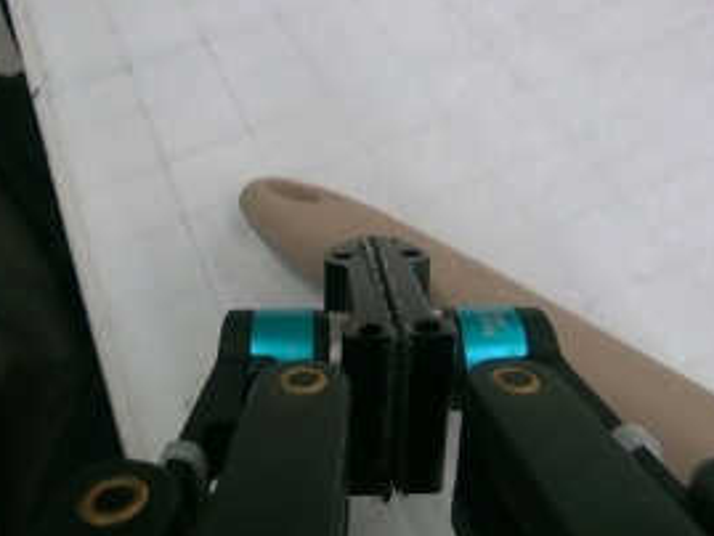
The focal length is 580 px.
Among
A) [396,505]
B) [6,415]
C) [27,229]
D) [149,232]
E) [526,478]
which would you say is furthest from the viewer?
[27,229]

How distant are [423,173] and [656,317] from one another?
60 millimetres

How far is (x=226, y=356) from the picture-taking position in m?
0.080

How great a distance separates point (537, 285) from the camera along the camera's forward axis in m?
0.129

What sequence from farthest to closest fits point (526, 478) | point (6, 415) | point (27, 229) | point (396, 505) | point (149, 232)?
1. point (27, 229)
2. point (6, 415)
3. point (149, 232)
4. point (396, 505)
5. point (526, 478)

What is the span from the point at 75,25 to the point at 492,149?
0.431 ft

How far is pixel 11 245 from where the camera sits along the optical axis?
19.7cm

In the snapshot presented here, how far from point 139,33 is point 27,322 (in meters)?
0.099

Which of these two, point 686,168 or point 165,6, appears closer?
point 686,168

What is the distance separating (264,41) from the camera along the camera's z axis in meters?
0.167

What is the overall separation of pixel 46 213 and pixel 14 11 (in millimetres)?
72

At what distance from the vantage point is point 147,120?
0.152 m

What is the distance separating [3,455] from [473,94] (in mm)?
169

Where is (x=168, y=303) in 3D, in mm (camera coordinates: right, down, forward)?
(-42, 8, 125)

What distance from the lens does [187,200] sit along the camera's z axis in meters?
0.139

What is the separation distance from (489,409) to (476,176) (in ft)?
0.289

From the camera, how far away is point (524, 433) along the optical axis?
0.199 feet

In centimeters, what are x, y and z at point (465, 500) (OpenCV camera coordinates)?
(1.3, 2.9, 7.2)

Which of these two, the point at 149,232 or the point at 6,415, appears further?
the point at 6,415

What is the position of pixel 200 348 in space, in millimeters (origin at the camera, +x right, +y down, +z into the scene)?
(-33, 17, 120)

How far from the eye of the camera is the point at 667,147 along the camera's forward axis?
0.148 metres

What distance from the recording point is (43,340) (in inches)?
7.05
